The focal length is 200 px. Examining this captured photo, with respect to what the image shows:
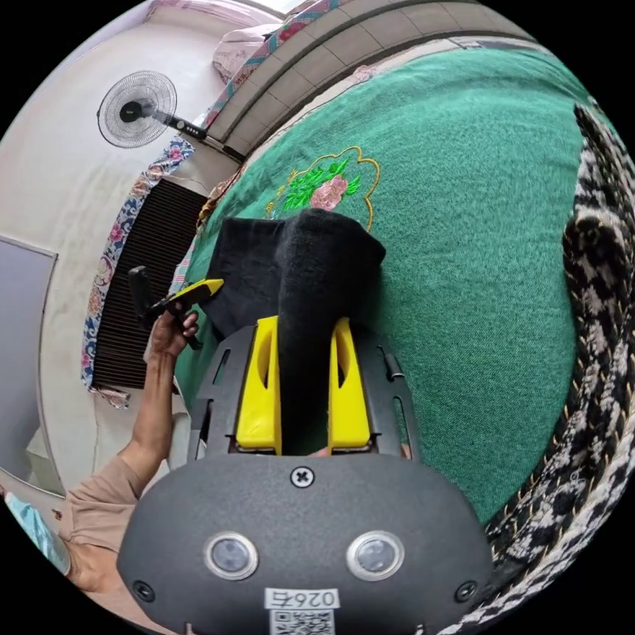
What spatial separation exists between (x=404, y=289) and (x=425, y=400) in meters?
0.087

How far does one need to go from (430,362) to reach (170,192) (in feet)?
5.424

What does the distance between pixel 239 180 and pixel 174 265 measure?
0.841 m

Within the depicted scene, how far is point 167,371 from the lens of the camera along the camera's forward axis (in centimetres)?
34.2

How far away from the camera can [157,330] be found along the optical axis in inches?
12.45

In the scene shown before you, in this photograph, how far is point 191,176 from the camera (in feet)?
3.774

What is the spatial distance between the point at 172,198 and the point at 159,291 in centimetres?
65.3

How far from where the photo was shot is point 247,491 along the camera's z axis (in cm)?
3.8

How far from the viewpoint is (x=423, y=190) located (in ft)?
0.517

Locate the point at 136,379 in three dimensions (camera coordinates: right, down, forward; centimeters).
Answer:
(-120.1, 40.8, 98.2)

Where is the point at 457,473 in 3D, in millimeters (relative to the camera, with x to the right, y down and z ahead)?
(96, 103, 93)

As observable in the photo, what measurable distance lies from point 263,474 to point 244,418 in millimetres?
26

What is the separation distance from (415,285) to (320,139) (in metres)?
0.382

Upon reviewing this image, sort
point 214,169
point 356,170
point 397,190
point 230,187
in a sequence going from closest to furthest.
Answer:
point 397,190 < point 356,170 < point 230,187 < point 214,169

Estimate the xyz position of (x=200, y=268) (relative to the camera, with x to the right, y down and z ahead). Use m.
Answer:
(-0.485, -0.209, 0.754)

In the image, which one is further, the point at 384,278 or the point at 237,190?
the point at 237,190

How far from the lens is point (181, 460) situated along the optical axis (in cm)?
37.1

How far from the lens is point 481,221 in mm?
117

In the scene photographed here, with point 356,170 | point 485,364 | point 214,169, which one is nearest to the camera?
point 485,364

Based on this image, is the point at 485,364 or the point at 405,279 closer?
the point at 485,364

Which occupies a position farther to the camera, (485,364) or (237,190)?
(237,190)

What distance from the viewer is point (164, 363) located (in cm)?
33.8

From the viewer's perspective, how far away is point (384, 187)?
193 millimetres
